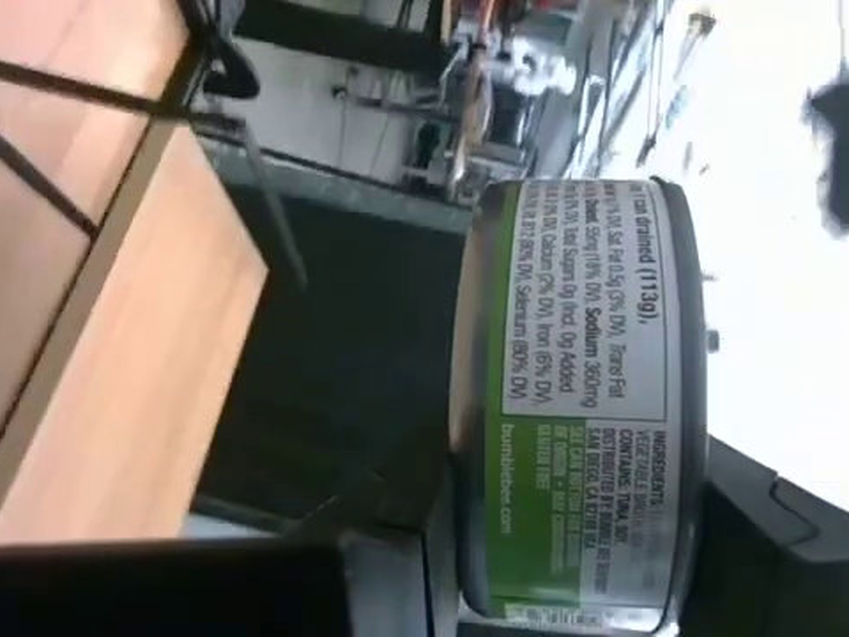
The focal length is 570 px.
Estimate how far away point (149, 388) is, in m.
0.330
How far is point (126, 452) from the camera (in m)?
0.318
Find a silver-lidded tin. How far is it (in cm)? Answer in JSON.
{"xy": [577, 391], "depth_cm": 7.4}
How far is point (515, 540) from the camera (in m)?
0.076
